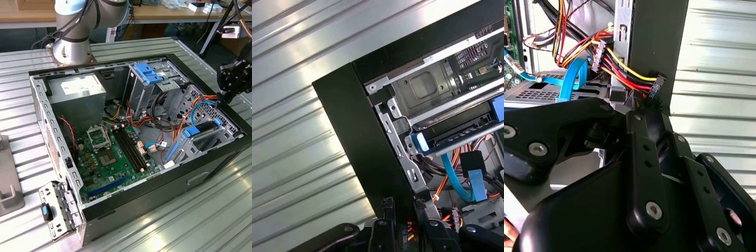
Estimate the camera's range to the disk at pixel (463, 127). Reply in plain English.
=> I'd say 0.181 meters.
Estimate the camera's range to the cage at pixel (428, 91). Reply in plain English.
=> I'd say 0.327 meters.
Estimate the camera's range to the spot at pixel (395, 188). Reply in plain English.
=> I'd say 0.168 meters.
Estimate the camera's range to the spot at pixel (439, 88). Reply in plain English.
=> I'd say 0.326 meters.
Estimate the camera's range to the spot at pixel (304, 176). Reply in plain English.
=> I'd say 0.354 meters.
